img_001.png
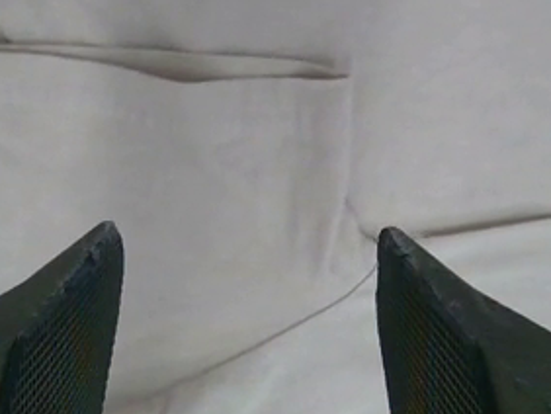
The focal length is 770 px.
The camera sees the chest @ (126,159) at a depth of 0.317m.
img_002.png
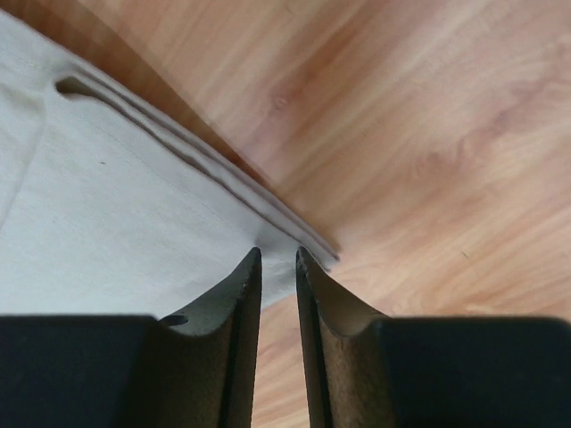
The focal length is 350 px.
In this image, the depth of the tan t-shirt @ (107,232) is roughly 0.165m.
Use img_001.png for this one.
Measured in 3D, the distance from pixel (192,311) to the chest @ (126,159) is 0.078m.
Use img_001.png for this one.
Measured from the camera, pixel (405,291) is 0.122m away.
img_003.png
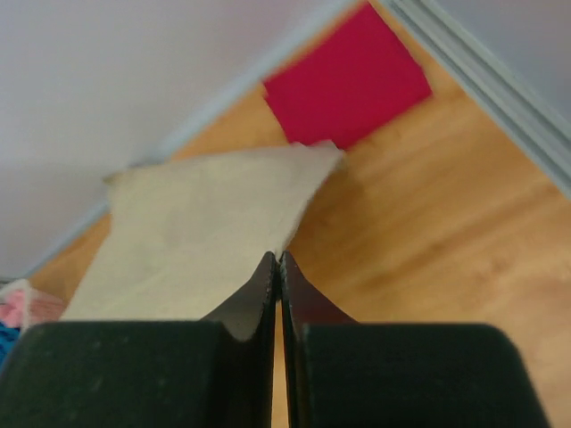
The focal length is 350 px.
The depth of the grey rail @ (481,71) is 0.496m.
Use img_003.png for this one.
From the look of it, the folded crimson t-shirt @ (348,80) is 0.586m from the camera.
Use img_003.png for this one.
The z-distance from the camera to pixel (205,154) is 0.741m.
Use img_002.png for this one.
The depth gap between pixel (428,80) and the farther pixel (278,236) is 0.042m.
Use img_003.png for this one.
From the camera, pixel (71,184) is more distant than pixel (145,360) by 0.718m.
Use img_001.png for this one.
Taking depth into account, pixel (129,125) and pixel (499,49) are 0.167m apart.
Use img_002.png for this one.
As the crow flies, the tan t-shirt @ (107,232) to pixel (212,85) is 0.093m.
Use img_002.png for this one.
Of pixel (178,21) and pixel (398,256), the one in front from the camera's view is pixel (178,21).
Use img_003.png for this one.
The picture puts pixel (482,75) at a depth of 0.493m.
